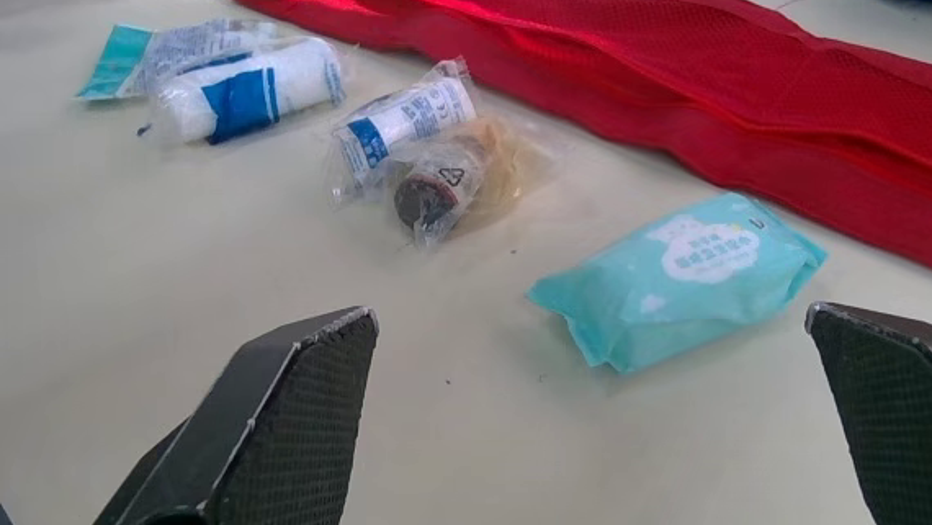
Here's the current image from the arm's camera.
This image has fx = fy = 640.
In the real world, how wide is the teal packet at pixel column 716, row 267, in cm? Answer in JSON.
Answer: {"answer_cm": 4.8}
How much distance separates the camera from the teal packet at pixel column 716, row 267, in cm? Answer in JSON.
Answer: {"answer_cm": 22.0}
